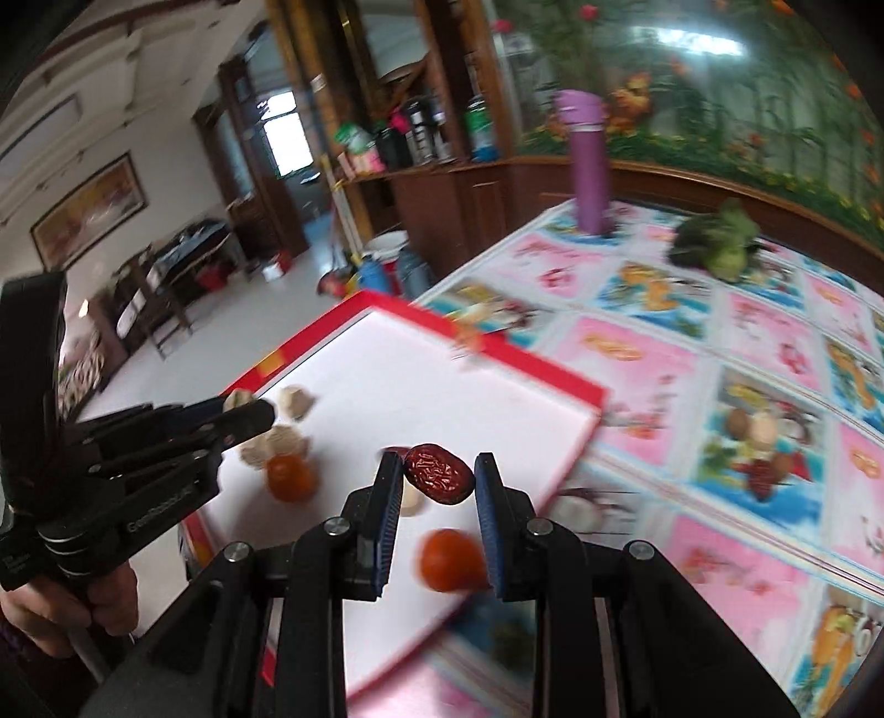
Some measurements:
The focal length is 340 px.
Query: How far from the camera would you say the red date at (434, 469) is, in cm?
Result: 11.7
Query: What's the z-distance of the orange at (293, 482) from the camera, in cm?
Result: 19.4
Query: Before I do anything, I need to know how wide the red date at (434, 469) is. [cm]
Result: 1.8
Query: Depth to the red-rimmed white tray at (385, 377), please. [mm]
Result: 282
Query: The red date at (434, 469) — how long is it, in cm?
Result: 2.7
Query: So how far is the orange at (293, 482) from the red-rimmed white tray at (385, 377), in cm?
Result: 12.0
